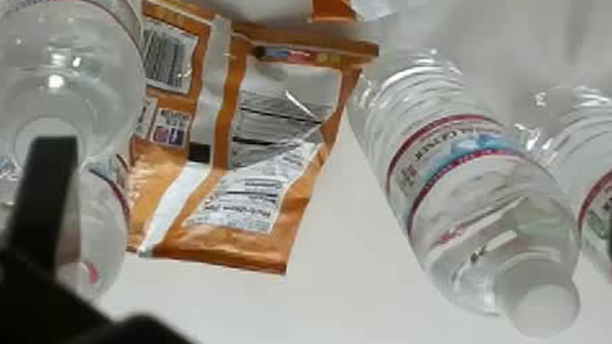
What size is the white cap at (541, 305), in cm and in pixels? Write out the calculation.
Real span ≈ 3.0 cm
Edges: (519, 262), (555, 333)
Span in the image = √((555 - 519)² + (333 - 262)²) = 80 px
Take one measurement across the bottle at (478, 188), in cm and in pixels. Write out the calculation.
Real span ≈ 5.8 cm
Edges: (403, 228), (532, 161)
Span in the image = √((532 - 403)² + (228 - 161)²) = 145 px
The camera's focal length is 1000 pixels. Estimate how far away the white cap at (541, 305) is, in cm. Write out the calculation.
Depth = focal length · real span / span in the image = 1000 · 3.0 / 80 = 37.5 cm
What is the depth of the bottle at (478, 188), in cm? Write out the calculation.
Depth = focal length · real span / span in the image = 1000 · 5.8 / 145 = 40.0 cm
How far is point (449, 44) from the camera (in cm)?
53.0
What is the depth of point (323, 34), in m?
0.524
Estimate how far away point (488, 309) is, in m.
0.374
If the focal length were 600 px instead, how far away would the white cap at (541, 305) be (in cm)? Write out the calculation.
Depth = focal length · real span / span in the image = 600 · 3.0 / 80 = 22.5 cm
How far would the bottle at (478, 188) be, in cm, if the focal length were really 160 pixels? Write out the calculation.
Depth = focal length · real span / span in the image = 160 · 5.8 / 145 = 6.4 cm
